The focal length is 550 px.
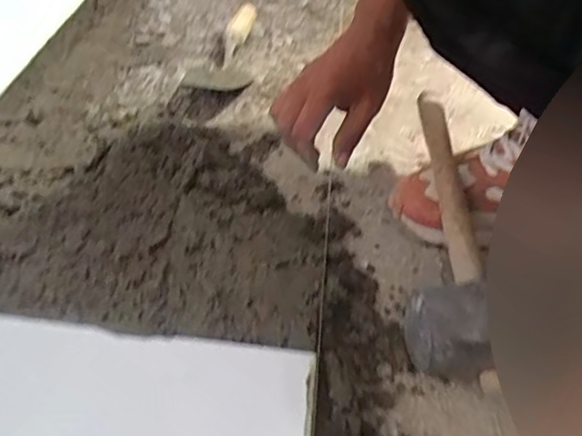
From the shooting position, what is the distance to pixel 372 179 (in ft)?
2.047

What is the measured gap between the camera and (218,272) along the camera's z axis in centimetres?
46.4

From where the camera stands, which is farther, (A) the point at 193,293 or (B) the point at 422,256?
(B) the point at 422,256

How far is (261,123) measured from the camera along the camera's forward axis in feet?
2.346

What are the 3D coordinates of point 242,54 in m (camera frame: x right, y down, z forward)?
(-0.076, -0.255, 0.852)

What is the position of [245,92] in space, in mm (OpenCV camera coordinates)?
(-63, -175, 762)

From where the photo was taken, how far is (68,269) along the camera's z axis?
460 millimetres

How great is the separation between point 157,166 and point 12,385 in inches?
9.50

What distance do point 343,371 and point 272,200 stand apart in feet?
0.673

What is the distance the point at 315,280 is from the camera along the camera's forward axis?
1.539 ft

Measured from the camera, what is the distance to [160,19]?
36.23 inches

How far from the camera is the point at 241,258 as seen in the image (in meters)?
0.476

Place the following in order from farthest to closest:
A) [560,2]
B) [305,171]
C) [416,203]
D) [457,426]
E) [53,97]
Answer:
1. [53,97]
2. [305,171]
3. [416,203]
4. [457,426]
5. [560,2]

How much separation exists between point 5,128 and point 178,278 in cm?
28.9

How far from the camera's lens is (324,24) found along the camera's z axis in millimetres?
930

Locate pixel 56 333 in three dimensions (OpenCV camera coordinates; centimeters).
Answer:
(-21.3, 10.5, 48.8)

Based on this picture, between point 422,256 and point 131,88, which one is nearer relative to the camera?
point 422,256

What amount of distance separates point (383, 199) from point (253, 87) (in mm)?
280

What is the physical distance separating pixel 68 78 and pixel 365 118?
448mm

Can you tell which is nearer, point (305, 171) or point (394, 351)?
point (394, 351)

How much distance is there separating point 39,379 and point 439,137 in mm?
443

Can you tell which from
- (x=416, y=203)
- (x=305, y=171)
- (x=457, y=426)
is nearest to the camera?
(x=457, y=426)

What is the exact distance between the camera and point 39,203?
51.9 centimetres
